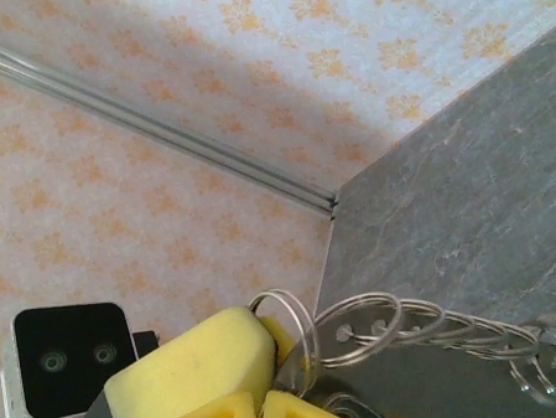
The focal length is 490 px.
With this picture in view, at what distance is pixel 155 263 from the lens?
2.512ft

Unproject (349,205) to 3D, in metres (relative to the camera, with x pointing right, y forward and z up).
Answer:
(0.116, 0.792, 0.005)

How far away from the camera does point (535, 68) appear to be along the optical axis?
0.51 m

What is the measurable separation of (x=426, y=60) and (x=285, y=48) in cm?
17.5

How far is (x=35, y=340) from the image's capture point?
16.2 cm

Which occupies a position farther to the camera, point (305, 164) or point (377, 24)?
point (305, 164)

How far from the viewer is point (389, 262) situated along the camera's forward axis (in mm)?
617

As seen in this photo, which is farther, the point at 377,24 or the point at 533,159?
the point at 377,24

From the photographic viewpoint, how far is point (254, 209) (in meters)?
0.87

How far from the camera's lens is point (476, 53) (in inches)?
22.30

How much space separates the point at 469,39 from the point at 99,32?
0.48 m

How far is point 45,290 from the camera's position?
68.5 cm

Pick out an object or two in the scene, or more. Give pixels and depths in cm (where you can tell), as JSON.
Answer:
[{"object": "keyring", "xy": [284, 294]}, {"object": "key", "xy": [286, 375], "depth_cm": 9.7}]

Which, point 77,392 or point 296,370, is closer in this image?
point 296,370

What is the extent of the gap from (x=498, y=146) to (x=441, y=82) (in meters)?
0.14

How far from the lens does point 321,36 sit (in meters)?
0.60

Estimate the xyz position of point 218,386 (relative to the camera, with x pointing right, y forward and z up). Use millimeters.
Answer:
(-12, 94, -35)

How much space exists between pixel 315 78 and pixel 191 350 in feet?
1.98
